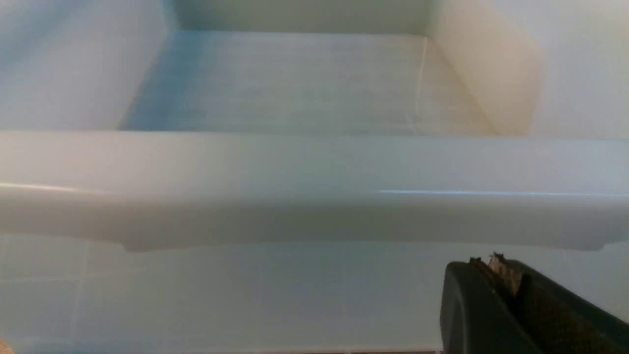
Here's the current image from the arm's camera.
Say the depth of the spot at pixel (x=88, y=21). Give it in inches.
13.6
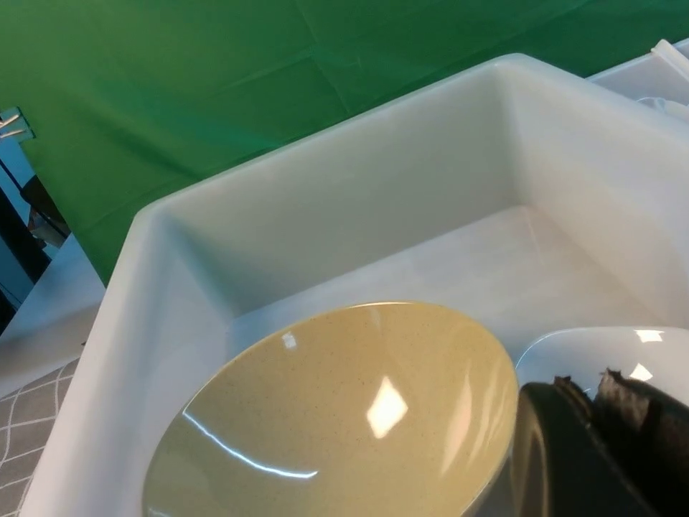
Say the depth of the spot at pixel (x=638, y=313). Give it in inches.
19.2
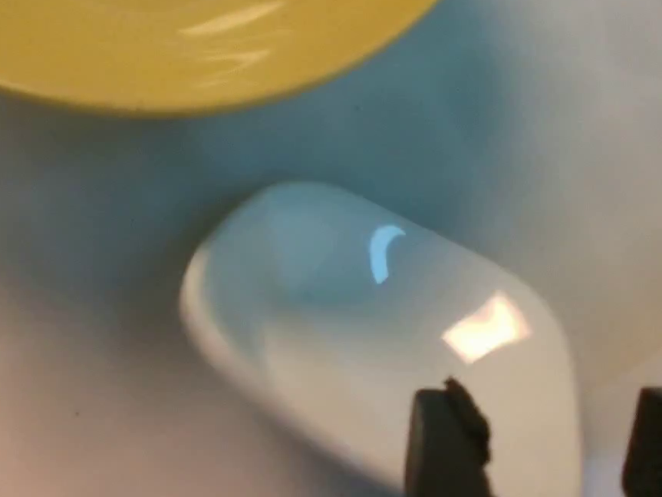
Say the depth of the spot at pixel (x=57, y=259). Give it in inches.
9.7
